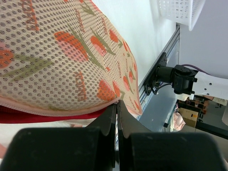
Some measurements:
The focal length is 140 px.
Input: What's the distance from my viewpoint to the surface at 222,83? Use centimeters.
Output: 40.7 centimeters
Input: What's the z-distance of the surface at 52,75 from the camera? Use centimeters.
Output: 9.8 centimeters
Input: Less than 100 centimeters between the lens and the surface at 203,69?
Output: Yes
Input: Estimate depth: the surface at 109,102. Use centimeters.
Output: 12.5 centimeters
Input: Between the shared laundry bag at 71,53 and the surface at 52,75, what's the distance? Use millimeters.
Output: 24 millimeters
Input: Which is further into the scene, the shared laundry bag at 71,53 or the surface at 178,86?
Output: The surface at 178,86
